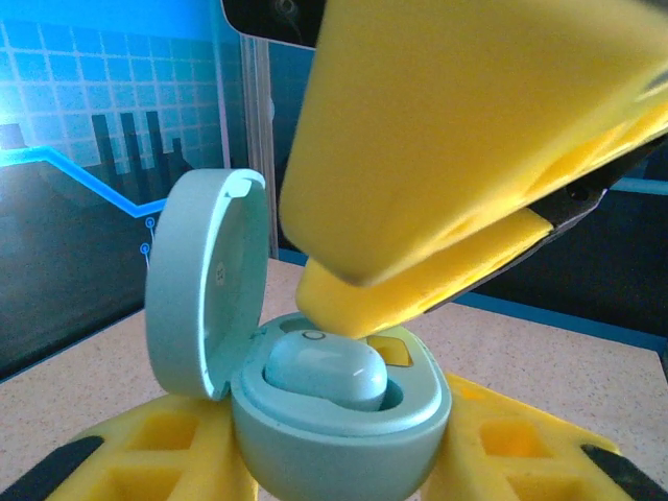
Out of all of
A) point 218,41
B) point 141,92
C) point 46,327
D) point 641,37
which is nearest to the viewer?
point 641,37

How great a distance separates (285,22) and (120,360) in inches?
20.55

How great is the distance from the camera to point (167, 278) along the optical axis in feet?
0.174

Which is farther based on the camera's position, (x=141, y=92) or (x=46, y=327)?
(x=141, y=92)

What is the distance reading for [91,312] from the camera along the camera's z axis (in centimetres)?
59.8

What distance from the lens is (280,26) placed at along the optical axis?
13.2 cm

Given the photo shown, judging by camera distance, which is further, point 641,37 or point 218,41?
point 218,41

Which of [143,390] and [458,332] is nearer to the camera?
[143,390]

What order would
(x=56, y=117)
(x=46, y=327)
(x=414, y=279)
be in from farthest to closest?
(x=46, y=327), (x=56, y=117), (x=414, y=279)

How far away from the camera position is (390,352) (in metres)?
0.081

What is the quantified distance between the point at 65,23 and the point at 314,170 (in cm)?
62.3

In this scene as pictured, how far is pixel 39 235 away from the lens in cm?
51.8

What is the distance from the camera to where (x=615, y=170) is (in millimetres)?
100

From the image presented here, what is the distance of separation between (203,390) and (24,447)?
0.476 meters

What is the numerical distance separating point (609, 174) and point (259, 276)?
92 mm

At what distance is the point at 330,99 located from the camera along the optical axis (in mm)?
44

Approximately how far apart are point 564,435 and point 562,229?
0.195 feet

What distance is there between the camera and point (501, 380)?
1.601 ft

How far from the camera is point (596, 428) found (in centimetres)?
42.0

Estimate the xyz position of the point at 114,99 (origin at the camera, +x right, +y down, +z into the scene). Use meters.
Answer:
(-0.310, -0.212, 0.569)

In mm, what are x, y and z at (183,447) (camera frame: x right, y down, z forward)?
(-26, 33, 68)

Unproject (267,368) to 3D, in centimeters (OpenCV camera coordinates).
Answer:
(-1.1, 2.0, 7.0)

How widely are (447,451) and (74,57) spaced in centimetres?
63.6
